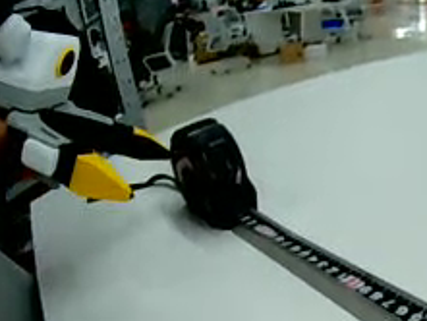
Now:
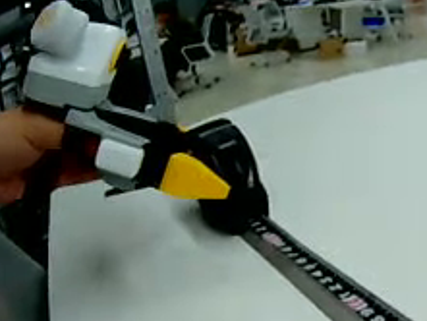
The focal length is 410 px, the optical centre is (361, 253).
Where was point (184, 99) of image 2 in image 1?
[148, 108]
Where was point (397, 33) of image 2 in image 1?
[356, 35]
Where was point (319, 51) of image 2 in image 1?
[279, 55]
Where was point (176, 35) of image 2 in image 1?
[137, 45]
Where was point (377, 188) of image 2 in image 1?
[360, 179]
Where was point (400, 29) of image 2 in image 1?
[360, 31]
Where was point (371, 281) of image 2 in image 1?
[365, 263]
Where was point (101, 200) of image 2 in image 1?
[84, 205]
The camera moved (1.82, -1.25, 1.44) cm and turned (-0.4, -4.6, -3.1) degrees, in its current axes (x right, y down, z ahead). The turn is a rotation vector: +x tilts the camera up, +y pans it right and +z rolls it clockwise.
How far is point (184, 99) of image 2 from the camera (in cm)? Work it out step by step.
Same point in image 1: (148, 108)
Lens distortion: too large to triangulate
Estimated depth ≈ 343.5 cm
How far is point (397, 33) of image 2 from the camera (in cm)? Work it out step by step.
Same point in image 1: (356, 35)
Lens distortion: too large to triangulate
Estimated depth ≈ 435.3 cm
